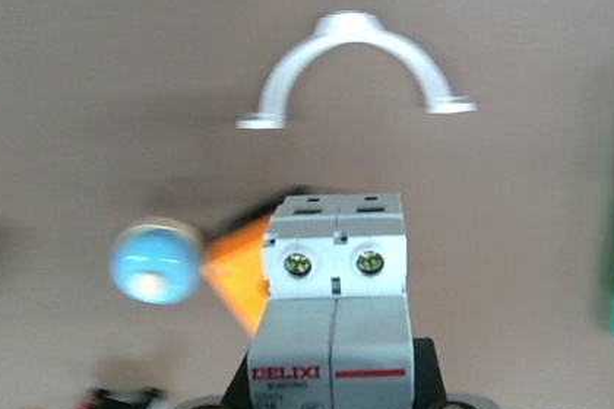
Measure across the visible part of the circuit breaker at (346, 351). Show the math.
Actual size ≈ 3.6 cm
Edges: (249, 351), (412, 351)
Apparent size = 412 - 249 = 163 px
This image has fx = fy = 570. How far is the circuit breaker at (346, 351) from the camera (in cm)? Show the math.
Distance from the camera = focal length · actual size / apparent size = 570 · 3.6 / 163 = 12.6 cm
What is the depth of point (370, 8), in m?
0.37
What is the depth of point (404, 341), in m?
0.12
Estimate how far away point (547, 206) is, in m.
0.44
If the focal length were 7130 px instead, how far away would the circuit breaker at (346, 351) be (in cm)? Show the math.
Distance from the camera = focal length · actual size / apparent size = 7130 · 3.6 / 163 = 157.5 cm
